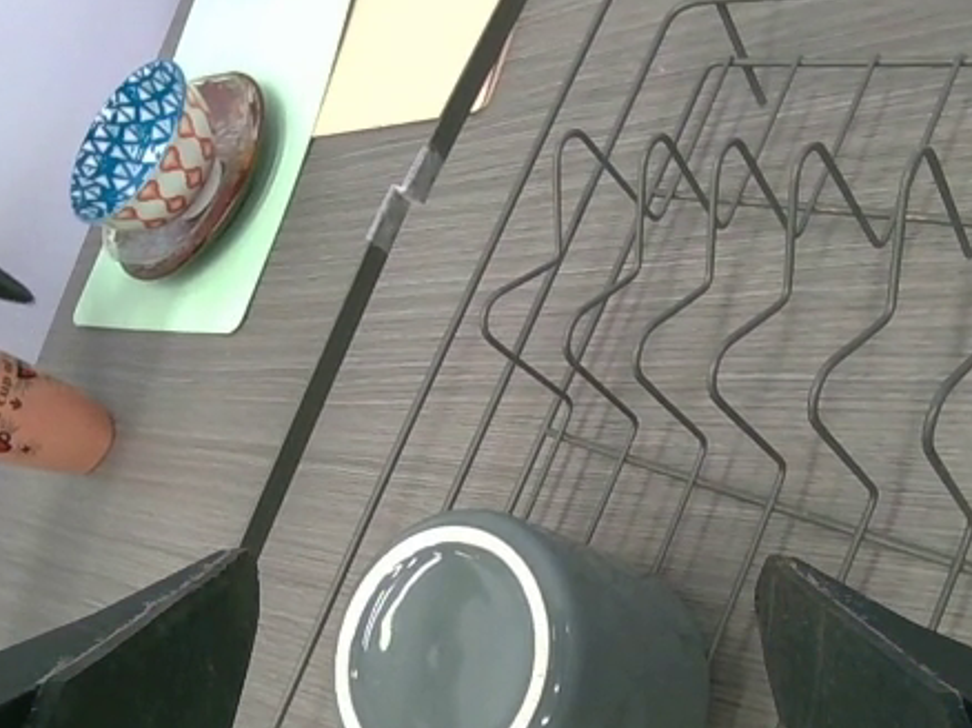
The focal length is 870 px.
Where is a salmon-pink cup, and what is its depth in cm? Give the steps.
Pixel: (14, 413)
Edges: (15, 462), (37, 371)
Size in pixels = √((37 − 15)² + (462 − 371)²) = 94 px
Actual size ≈ 5.8 cm
Distance from the camera = focal length × actual size / size in pixels = 870 × 5.8 / 94 = 53.7 cm
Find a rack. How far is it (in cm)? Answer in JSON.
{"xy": [862, 314], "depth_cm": 31.3}
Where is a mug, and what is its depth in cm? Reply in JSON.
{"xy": [522, 680], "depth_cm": 21.6}
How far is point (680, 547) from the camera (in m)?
0.32
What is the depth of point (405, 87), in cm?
51.2
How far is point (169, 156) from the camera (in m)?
0.52
